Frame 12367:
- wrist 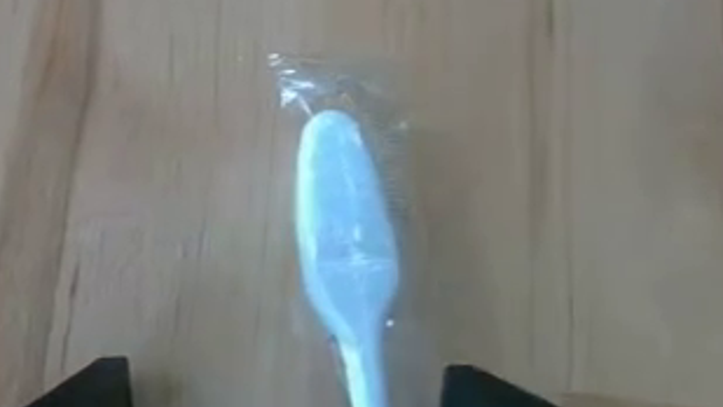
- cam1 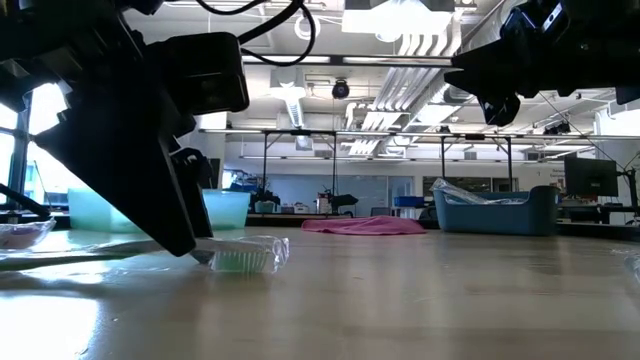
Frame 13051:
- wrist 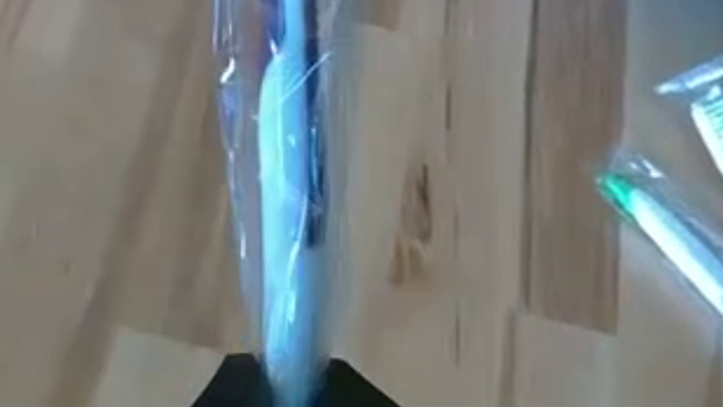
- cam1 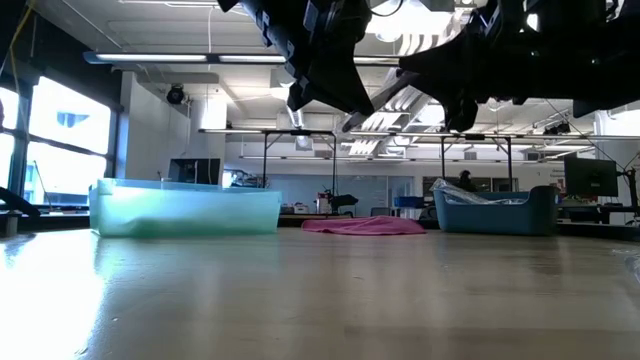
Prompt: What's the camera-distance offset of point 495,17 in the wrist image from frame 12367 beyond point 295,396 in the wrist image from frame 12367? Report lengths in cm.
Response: 3.2

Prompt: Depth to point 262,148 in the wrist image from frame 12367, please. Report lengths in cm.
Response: 11.6

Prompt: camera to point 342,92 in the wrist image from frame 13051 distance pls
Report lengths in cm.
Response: 29.8

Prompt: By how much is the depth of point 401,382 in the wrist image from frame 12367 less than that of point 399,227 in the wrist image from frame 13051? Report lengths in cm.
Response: 16.7

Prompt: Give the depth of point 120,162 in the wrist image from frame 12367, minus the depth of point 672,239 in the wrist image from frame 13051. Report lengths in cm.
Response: -20.9

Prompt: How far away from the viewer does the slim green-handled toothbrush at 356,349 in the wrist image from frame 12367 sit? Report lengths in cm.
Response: 11.0

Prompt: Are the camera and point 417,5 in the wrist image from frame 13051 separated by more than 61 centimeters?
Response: No

